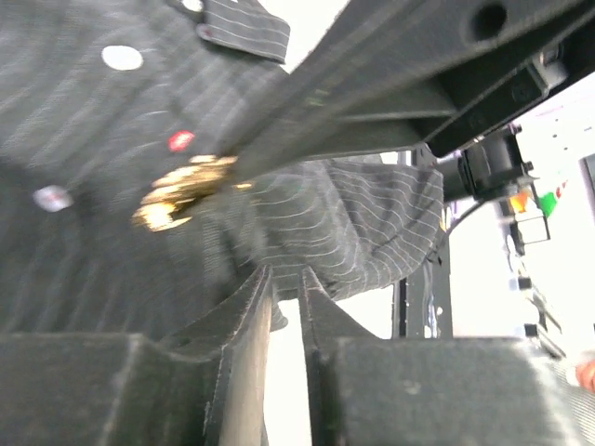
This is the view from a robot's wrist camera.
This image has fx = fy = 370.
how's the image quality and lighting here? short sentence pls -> It's brightly lit with the white areas washed out, and parts of the image are blurry.
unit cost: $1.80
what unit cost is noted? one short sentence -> The unit cost noted is $1.80.
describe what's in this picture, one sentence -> Dark striped fabric lies on a white surface with a few small round spots on it, while a dark arm reaches in from the upper right with a shiny gold item at its tip and two dark gripper jaws show at the bottom.
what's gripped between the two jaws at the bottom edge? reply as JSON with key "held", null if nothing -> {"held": null}
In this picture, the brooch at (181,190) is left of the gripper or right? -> Left
